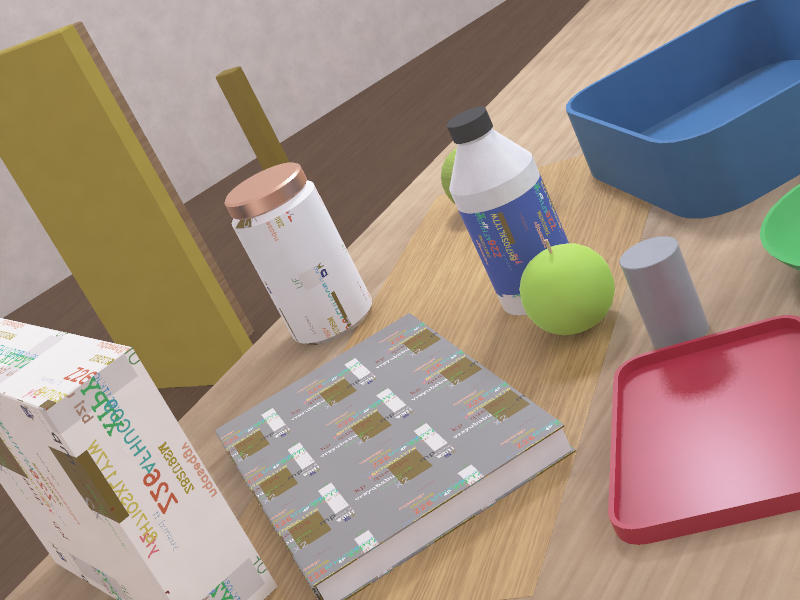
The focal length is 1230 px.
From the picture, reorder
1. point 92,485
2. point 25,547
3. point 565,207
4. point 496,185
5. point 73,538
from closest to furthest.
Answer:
1. point 92,485
2. point 73,538
3. point 496,185
4. point 565,207
5. point 25,547

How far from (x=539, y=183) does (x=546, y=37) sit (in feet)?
11.804

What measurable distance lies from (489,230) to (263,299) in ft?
8.102

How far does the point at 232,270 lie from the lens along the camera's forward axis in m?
3.609

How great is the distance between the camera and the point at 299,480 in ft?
2.567

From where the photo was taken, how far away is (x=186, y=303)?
9.188ft

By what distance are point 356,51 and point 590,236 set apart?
154.66 inches

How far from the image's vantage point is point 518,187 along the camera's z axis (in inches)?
33.42

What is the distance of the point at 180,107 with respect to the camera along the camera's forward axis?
4.431m

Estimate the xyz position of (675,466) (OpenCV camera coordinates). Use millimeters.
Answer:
(148, 89, 657)

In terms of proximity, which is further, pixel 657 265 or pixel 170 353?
pixel 170 353

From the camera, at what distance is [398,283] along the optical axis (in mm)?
1042

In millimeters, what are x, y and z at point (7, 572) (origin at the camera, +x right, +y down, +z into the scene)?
(-818, 568, 2556)

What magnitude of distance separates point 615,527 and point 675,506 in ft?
0.109

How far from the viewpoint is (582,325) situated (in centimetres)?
81.2

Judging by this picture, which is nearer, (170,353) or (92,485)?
(92,485)

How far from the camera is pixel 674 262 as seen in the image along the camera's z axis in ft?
2.429
